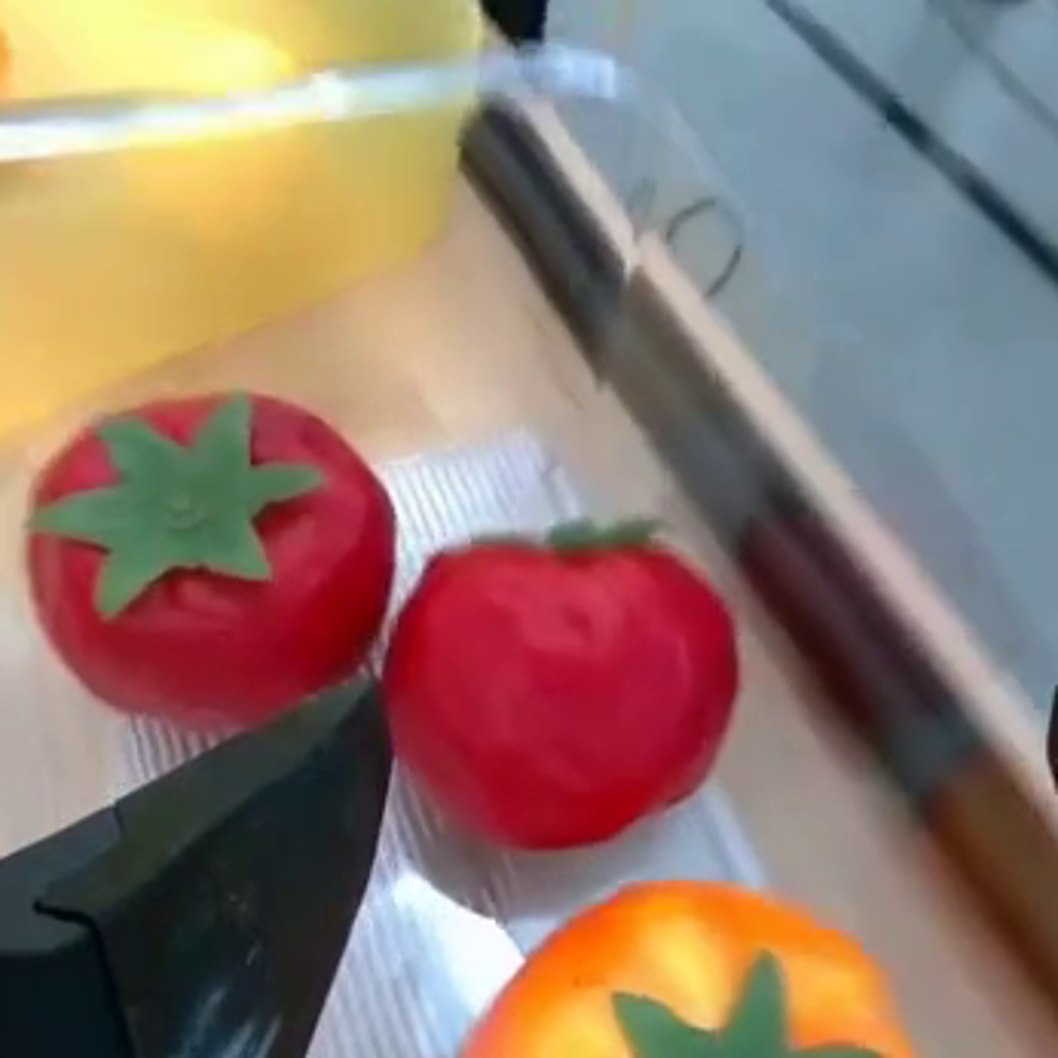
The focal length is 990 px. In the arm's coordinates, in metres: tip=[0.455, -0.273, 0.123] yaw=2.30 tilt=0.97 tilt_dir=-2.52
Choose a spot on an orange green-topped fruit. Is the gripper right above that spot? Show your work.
Orange green-topped fruit: at (692, 995)
Where the gripper would land: (630, 889)
Gap right in the image: about 0.009 m
Gap up in the image: about -0.017 m
Image right, in the arm's axes = (cos(yaw), sin(yaw)) = (cos(2.30), sin(2.30)) = (-0.666, 0.746)
Image up, in the arm's axes = (-sin(yaw), cos(yaw)) = (-0.746, -0.666)
Move = gap right * image right + gap up * image up = 0.009 * (-0.666, 0.746) + (-0.017) * (-0.746, -0.666) = (0.007, 0.018) m
Target = tip + move = (0.455, -0.273) + (0.007, 0.018) = (0.462, -0.255) m
Length of the move = sqrt(0.007^2 + 0.018^2) = 0.019 m
Lined up (within 0.02 m)? 0.019 < 0.02, so yes
